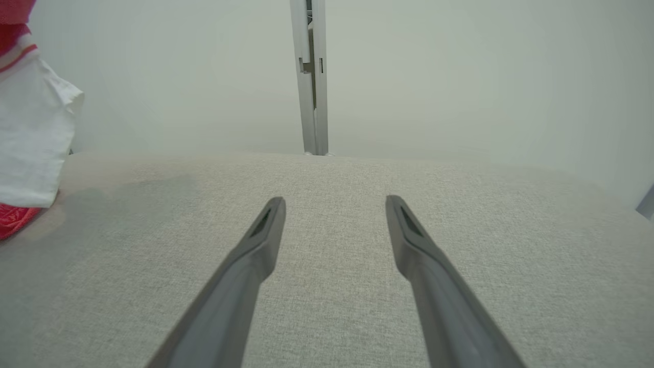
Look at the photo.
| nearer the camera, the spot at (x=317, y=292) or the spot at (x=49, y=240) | The spot at (x=317, y=292). |
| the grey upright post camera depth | 68 centimetres. |
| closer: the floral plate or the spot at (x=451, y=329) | Not in view. |
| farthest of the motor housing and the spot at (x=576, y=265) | Not visible. |
